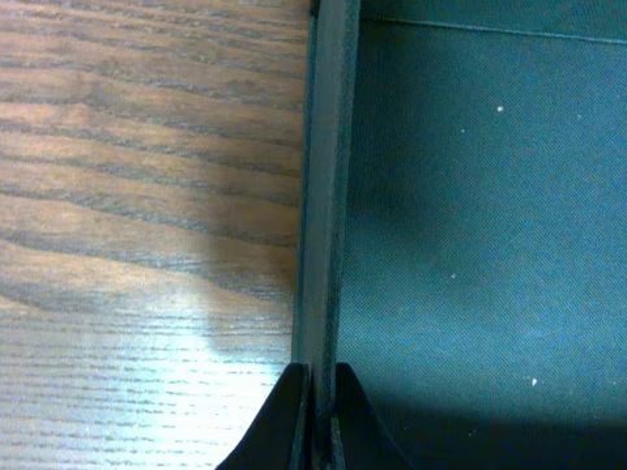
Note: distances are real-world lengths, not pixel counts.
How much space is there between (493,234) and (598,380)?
0.222 ft

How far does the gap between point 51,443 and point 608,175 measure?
0.216 metres

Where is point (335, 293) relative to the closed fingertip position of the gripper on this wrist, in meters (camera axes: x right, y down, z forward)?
(0.005, -0.024, -0.021)

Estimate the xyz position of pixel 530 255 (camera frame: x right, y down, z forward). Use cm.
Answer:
(7.8, 0.7, 15.0)

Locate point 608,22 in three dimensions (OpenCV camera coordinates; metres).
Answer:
(0.099, -0.071, 0.140)

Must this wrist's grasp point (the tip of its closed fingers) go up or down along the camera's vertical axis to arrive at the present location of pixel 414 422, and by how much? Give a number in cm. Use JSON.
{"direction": "down", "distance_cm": 3.2}

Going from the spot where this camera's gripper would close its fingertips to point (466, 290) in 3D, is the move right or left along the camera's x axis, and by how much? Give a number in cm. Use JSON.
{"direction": "right", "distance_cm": 5.5}

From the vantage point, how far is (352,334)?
14.7 cm

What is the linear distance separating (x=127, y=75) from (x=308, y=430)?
126 mm

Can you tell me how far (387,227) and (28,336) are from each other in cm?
12.6

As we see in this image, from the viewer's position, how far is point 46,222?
5.52 inches

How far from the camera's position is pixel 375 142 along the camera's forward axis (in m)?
0.146

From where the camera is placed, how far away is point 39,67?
0.139m

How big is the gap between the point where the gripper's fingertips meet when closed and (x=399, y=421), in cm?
6.9

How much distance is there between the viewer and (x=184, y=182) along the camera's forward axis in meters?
0.144

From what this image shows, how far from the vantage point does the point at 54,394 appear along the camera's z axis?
141 mm

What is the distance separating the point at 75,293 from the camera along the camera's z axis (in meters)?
0.141

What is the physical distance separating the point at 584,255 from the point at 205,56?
0.495ft

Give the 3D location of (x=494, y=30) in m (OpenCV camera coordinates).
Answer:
(0.063, -0.071, 0.147)

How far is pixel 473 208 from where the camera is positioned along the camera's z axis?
0.149m

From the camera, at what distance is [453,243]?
14.8cm

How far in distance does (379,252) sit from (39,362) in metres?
0.120
